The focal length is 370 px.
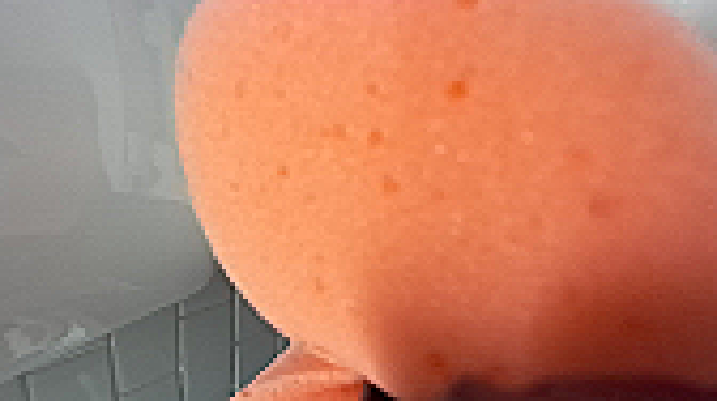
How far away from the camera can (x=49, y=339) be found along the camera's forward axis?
26.4 centimetres

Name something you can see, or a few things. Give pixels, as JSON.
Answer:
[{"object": "sponge", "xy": [428, 194]}]
